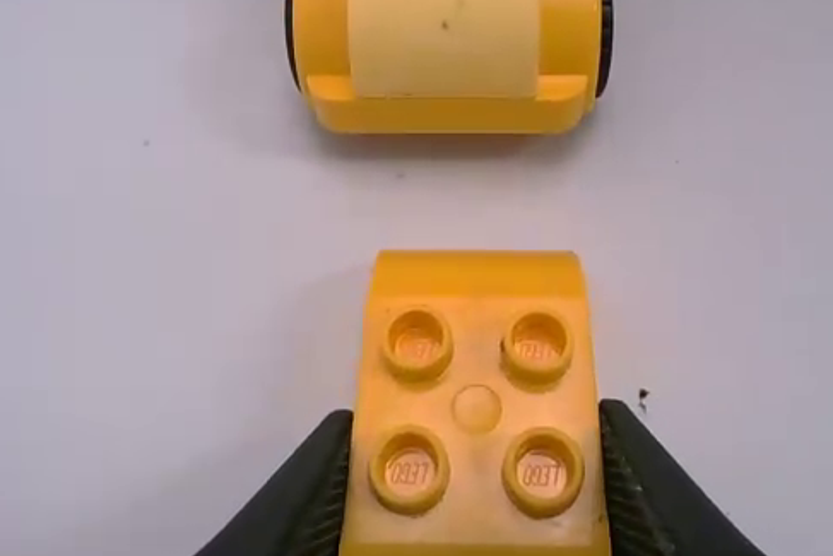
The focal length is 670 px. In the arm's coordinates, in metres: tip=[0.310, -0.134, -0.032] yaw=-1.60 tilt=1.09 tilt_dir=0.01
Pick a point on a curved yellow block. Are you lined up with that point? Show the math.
Curved yellow block: at (476, 409)
Spot straight below the gripper: (476, 443)
Error right in the image: about 0.001 m
Error up in the image: about 0.000 m
Image right, in the arm's axes = (cos(yaw), sin(yaw)) = (cos(-1.60), sin(-1.60)) = (-0.029, -1.000)
Image up, in the arm's axes = (-sin(yaw), cos(yaw)) = (1.000, -0.029)
Move = error right * image right + error up * image up = 0.001 * (-0.029, -1.000) + 0.000 * (1.000, -0.029) = (0.000, -0.001) m
New position = tip + move = (0.310, -0.134) + (0.000, -0.001) = (0.310, -0.135) m
Distance to move = sqrt(0.000^2 + (-0.001)^2) = 0.001 m
Lined up (within 0.02 m)? 0.001 < 0.02, so yes
